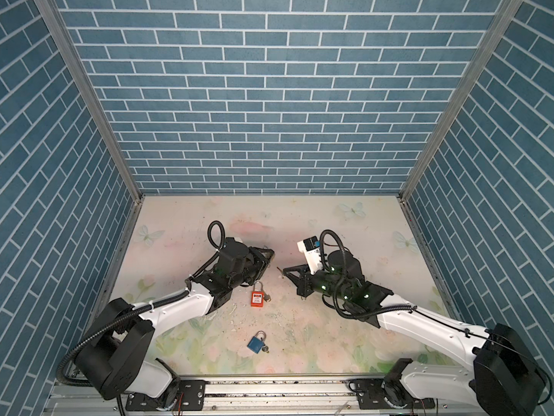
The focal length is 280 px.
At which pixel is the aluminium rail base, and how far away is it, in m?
(246, 411), 0.735 m
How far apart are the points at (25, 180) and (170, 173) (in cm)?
55.7
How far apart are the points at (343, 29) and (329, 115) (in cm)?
25.9
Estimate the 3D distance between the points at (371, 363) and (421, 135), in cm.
81.7
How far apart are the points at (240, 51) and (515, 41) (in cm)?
74.1
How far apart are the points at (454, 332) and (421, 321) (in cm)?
5.3
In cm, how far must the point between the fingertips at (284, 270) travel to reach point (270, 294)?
17.9
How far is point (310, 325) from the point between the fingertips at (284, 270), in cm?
22.1
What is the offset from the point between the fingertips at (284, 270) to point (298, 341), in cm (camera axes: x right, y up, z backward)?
4.8, -22.2, -4.9
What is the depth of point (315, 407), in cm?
74.5
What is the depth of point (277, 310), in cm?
90.8
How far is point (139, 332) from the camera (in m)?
0.438
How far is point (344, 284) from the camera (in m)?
0.627
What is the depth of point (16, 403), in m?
0.644
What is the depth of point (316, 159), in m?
1.129
